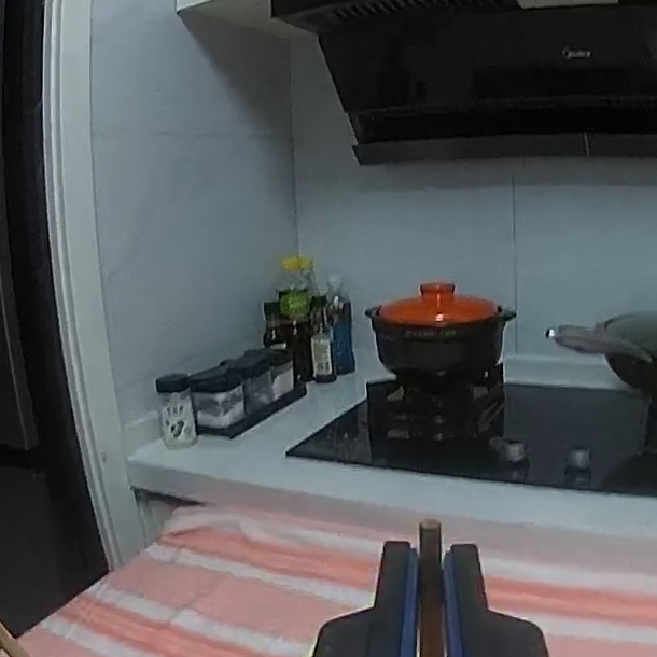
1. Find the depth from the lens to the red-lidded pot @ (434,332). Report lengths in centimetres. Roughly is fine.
100 cm, roughly.
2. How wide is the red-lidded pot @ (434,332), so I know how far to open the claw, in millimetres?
It measures about 207 mm.
